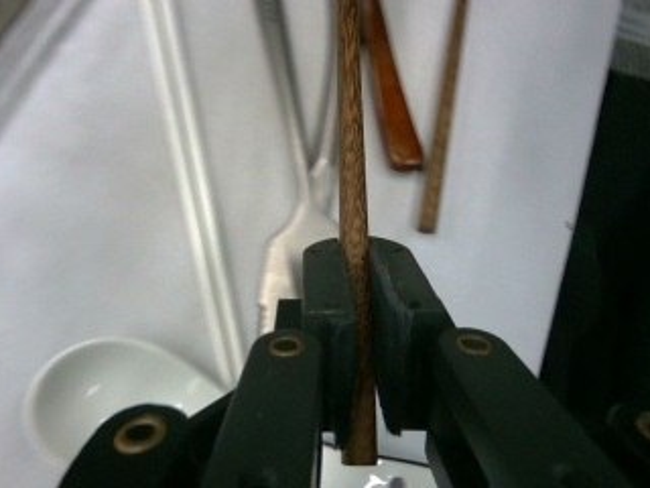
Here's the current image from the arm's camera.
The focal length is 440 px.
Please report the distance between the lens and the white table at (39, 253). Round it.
16 centimetres
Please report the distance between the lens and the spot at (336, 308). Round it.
8 centimetres
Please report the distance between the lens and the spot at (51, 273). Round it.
16 centimetres
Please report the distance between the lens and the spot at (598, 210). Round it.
23 centimetres
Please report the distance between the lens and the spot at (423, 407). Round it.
8 centimetres
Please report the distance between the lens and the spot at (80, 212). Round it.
17 centimetres
